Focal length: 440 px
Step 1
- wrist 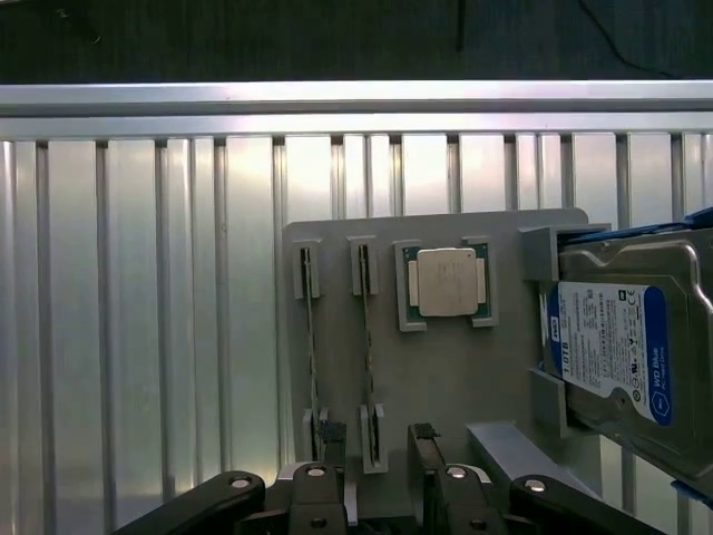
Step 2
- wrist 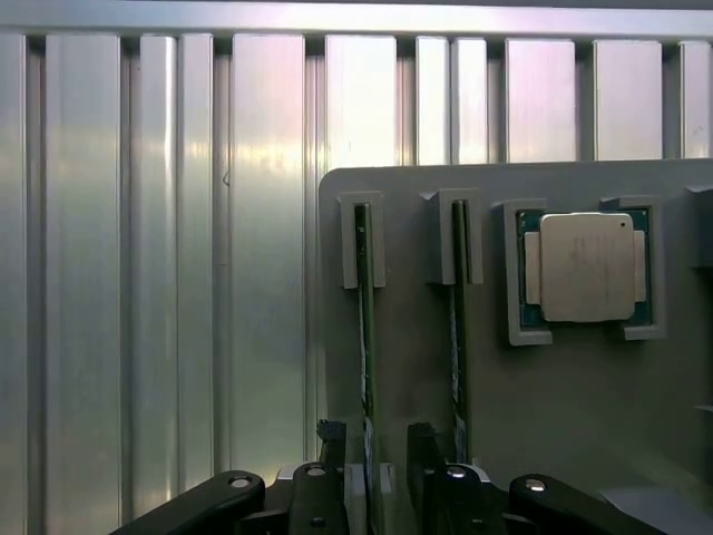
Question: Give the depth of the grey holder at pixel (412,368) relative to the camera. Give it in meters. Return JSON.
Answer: {"answer_m": 0.182}

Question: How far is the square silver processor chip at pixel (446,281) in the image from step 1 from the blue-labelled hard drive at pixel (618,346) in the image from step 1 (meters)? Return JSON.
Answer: {"answer_m": 0.103}

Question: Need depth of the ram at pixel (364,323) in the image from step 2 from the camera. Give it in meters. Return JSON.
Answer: {"answer_m": 0.167}

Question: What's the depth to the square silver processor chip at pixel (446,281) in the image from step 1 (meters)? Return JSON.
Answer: {"answer_m": 0.280}

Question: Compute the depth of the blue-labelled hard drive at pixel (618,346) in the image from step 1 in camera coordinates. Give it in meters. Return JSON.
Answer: {"answer_m": 0.209}

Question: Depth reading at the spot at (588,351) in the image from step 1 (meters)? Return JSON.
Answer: {"answer_m": 0.235}

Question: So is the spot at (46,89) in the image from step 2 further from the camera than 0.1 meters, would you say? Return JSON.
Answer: {"answer": true}

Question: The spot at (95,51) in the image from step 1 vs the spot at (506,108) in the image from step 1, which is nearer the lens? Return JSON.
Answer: {"answer": "spot at (506,108) in the image from step 1"}

